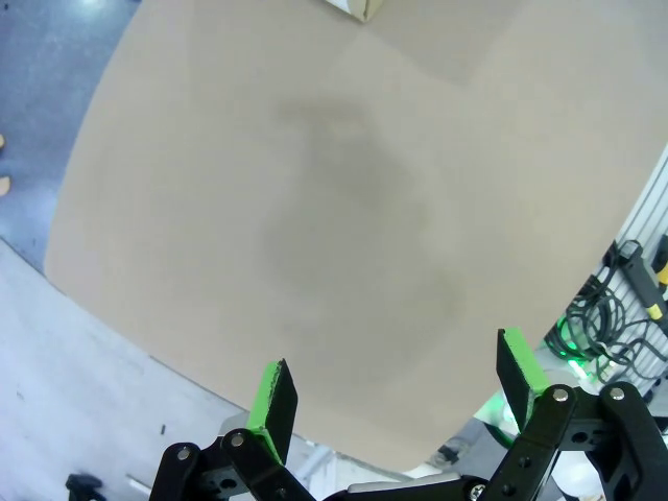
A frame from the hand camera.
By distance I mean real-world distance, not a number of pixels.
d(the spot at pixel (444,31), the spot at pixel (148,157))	0.326 m
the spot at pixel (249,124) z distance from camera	0.347 m
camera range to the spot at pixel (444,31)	0.313 m
